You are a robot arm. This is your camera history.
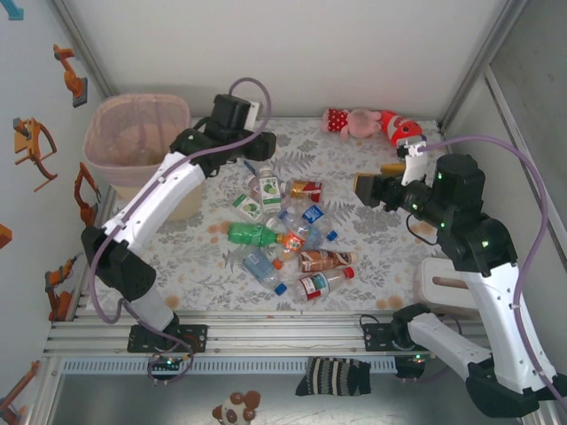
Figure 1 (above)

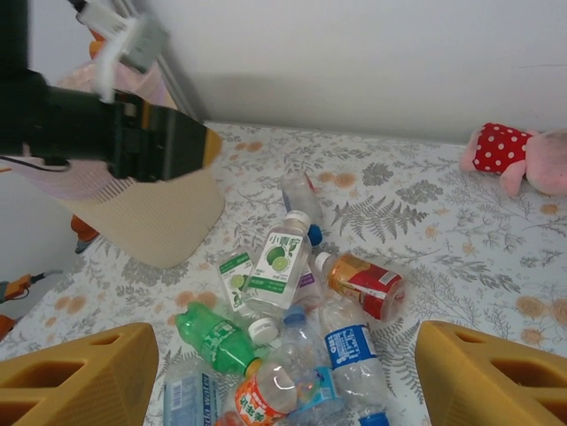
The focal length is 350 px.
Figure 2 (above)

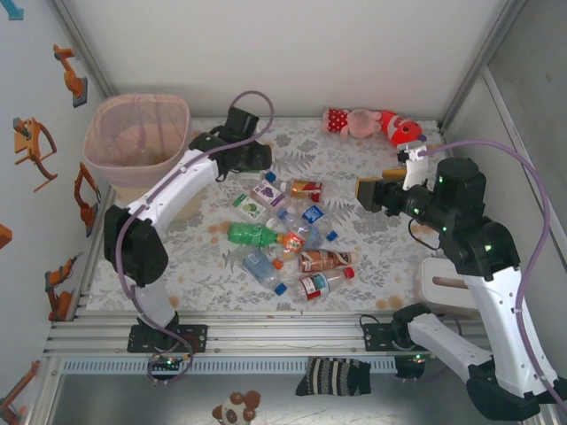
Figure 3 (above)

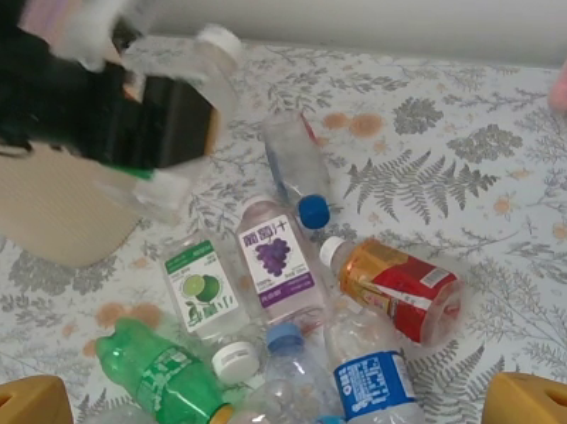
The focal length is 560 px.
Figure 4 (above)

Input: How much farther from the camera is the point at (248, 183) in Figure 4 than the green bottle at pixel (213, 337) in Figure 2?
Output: 0.200 m
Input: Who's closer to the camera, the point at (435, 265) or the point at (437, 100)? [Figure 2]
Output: The point at (435, 265)
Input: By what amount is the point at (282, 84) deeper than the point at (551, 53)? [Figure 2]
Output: 0.301 m
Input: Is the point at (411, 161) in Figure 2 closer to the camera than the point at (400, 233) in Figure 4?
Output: No
